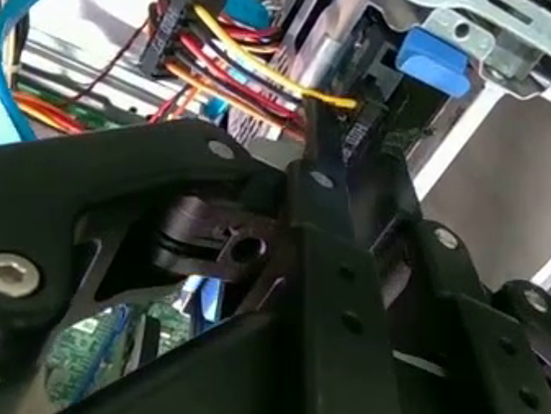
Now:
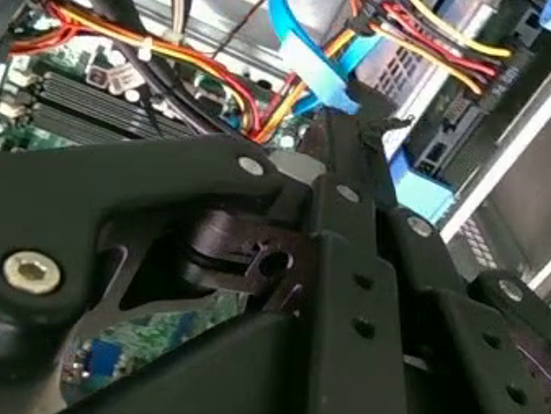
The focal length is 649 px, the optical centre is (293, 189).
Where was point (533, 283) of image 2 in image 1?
hidden
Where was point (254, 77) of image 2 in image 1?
[143, 112]
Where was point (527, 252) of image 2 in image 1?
hidden
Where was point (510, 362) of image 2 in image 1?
on the gripper
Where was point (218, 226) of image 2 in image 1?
moved
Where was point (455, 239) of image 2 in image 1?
hidden
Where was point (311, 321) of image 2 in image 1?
on the gripper
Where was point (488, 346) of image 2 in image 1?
on the gripper
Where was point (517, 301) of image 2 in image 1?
on the gripper
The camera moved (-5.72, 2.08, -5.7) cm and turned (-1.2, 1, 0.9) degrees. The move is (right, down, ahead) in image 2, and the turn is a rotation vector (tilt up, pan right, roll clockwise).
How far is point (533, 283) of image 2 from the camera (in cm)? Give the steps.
Match in image 1: hidden, so can't triangulate
Depth ≈ 25.5 cm
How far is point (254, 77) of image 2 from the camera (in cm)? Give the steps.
Match in image 1: (143, 112)
Lens distortion: small
Corrected for the turn = (143, 112) rotated by (1.2, -1, -0.9) degrees = (129, 100)
Parallax in x = 129 - 254 = -125 px
Pixels from centre = 129 - 293 = -164 px
Depth = (focal length × move right - pixels from centre × move ahead) / parallax = (649 × (-5.72) - (-164) × (-5.7)) / (-125) = (-3712.28 - 934.8) / (-125) = -4647.08 / (-125) = 37.2 cm
